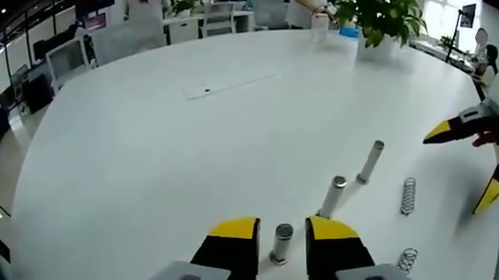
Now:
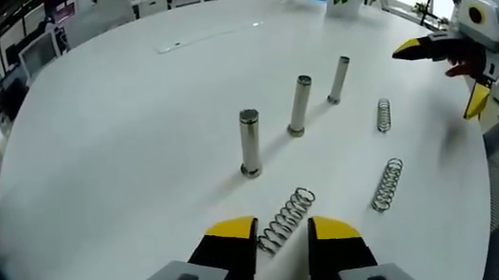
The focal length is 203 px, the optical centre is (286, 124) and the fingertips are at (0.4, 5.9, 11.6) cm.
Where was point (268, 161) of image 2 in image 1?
[295, 247]
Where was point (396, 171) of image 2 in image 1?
[411, 260]
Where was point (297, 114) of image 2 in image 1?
[327, 208]
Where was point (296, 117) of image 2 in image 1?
[326, 209]
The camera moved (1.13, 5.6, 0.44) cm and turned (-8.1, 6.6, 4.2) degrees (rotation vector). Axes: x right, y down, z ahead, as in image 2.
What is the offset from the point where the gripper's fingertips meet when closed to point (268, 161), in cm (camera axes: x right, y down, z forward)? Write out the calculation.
Match in image 1: (295, 247)
Lens distortion: too large to triangulate
Depth ≈ 16.6 cm
Right of the camera = (x − centre x) × depth ÷ focal length = (268 − 286) × 16.6 ÷ 203 = -1.5 cm
Down from the camera = (y − centre y) × depth ÷ focal length = (161 − 124) × 16.6 ÷ 203 = 3.0 cm
From the fingertips = (right, down, depth) − fingertips = (-1.5, 3.0, 16.6) − (0.4, 5.9, 11.6) = (-1.9, -2.9, 5.0) cm
Between the fingers? no
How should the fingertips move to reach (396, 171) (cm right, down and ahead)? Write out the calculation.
Match in image 1: (411, 260)
Lens distortion: too large to triangulate
Depth ≈ 16.4 cm
Right of the camera ≈ 10.2 cm
Down from the camera ≈ 4.4 cm
From the fingertips = (right, down, depth) − fingertips = (10.2, 4.4, 16.4) − (0.4, 5.9, 11.6) = (9.8, -1.5, 4.8) cm
Between the fingers? no
